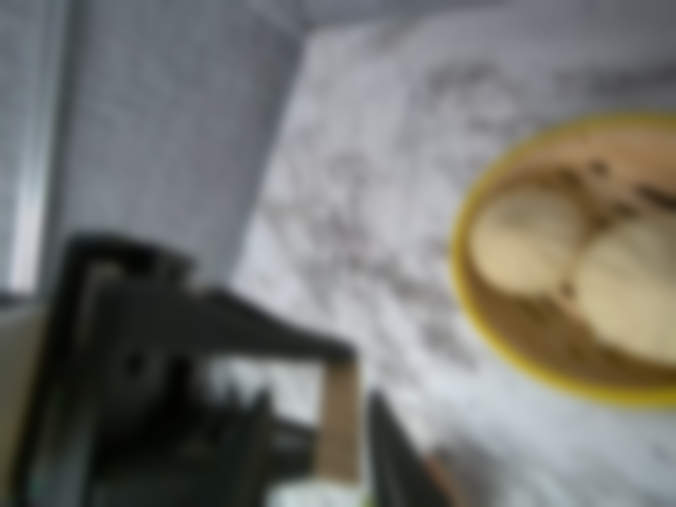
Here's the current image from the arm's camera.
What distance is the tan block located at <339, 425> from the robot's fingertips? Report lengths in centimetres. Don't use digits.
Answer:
One centimetre.
